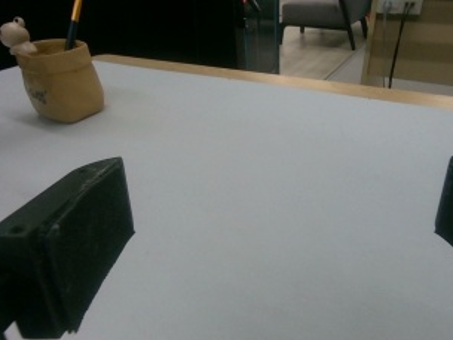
the pot span across - 0.078 m
depth to the pot - 0.347 m
